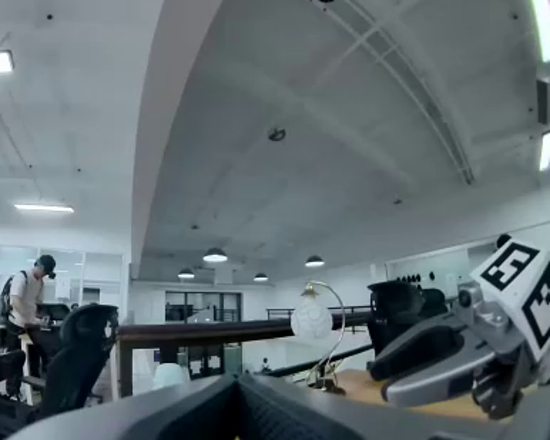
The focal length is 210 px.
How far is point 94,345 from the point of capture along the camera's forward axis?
0.50 meters

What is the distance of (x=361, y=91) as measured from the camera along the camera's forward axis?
2512 millimetres

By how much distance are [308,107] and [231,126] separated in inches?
40.23

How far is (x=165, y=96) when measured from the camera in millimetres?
1101

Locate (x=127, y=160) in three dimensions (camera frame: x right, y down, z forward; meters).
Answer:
(-2.664, -1.245, 3.490)

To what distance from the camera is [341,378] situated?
744mm

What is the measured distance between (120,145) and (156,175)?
7.556 ft

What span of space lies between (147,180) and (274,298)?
6.19m

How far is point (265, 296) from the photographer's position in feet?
22.81

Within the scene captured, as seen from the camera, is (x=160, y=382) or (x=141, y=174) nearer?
(x=160, y=382)

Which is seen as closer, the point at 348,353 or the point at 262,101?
the point at 348,353

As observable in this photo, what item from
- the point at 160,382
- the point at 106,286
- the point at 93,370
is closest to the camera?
the point at 160,382

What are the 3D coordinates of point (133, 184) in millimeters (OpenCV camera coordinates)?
(-1270, -381, 1740)

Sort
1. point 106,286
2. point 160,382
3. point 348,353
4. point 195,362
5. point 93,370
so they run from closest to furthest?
point 160,382
point 93,370
point 348,353
point 106,286
point 195,362

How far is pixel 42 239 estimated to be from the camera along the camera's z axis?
310.4 centimetres

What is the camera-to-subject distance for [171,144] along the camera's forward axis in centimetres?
297.5

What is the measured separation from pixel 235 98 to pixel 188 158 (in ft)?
4.17

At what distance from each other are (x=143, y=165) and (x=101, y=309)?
4.403 ft

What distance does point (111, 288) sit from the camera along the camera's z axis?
3.96 meters

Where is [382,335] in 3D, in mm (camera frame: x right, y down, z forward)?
(536, 521, 900)

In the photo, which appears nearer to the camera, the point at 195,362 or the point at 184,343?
the point at 184,343

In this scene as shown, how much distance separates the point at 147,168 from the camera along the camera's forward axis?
5.323ft

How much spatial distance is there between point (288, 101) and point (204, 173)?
1.82 m
